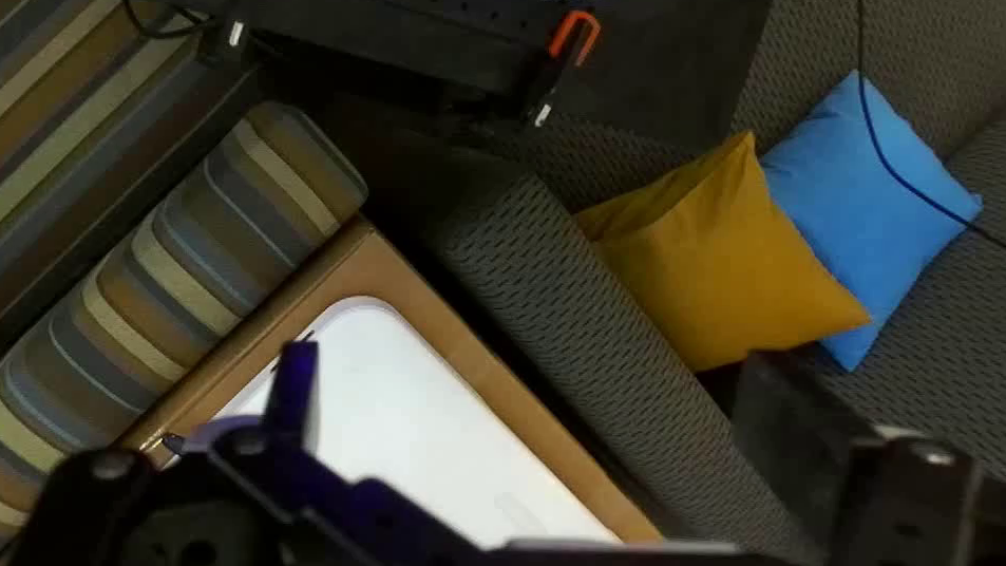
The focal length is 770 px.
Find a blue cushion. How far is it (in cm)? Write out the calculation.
Pixel: (873, 207)
Edges: (776, 145), (914, 284)
Span in the image = sqrt((914 - 776)**2 + (284 - 145)**2) = 196 px
Actual span ~ 23.9 cm
Depth = focal length * actual span / span in the image = 770 * 23.9 / 196 = 93.9 cm
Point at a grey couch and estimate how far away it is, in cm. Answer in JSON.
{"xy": [550, 323], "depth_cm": 81.3}
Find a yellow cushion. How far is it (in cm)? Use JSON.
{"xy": [732, 265], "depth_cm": 87.6}
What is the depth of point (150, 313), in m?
0.712
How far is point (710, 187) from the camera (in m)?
0.861
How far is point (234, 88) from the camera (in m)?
0.869
